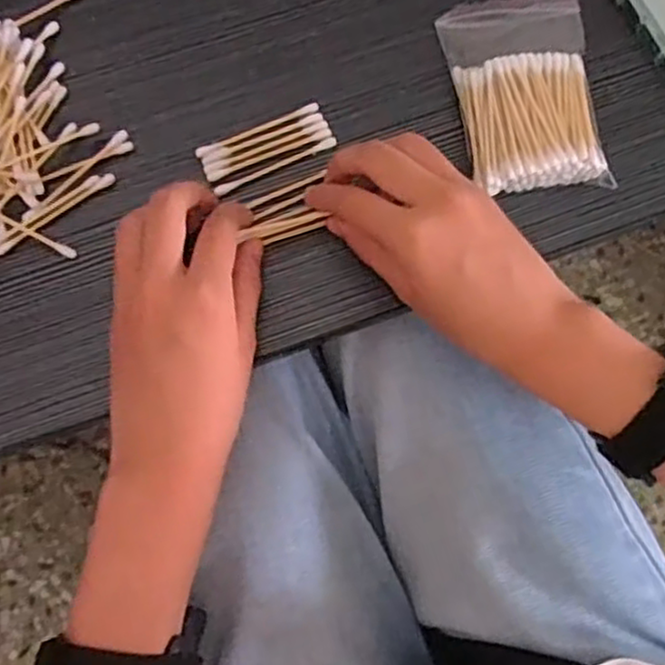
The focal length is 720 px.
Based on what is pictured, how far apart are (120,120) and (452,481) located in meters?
0.26

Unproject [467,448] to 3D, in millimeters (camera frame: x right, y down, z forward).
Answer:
(71, 61, 377)

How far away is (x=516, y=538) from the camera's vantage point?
37.1cm

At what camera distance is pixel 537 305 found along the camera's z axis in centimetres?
31.9

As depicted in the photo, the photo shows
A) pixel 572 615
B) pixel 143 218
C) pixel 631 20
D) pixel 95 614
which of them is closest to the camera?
pixel 95 614

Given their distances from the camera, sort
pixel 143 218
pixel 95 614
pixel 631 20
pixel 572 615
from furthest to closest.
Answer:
pixel 631 20 > pixel 572 615 > pixel 143 218 > pixel 95 614

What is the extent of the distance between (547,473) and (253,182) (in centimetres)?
21.8

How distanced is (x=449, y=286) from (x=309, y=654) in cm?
20.4

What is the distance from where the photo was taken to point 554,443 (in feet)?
1.27

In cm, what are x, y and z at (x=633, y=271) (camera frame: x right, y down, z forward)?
(37.4, -7.5, 88.5)

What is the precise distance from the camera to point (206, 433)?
31.0 centimetres

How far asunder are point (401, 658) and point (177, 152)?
0.31 m

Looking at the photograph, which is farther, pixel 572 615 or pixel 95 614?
pixel 572 615

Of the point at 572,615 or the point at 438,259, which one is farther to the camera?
the point at 572,615

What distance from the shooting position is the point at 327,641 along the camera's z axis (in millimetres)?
378

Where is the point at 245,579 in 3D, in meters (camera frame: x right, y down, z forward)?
(-0.044, 0.126, 0.370)

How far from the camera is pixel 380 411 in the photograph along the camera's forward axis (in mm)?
402

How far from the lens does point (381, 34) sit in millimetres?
414

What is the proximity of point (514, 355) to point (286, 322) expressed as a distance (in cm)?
11.3

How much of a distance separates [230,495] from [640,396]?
20.6 centimetres

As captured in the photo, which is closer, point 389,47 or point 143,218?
point 143,218

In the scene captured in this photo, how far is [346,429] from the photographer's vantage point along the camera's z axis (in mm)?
421

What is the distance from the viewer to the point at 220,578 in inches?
14.61
